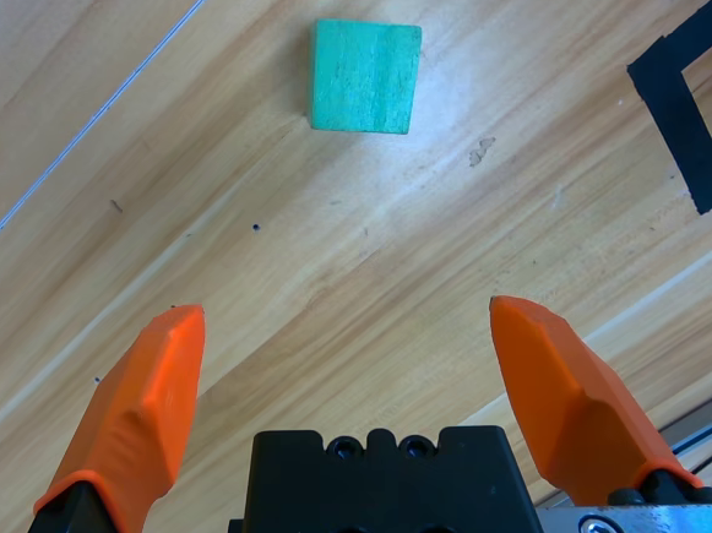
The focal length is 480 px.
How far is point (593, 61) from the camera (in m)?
0.231
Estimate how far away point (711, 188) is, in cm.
26.7
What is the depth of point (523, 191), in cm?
25.9
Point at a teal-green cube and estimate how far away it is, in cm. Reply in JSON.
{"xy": [364, 70], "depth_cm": 18.7}
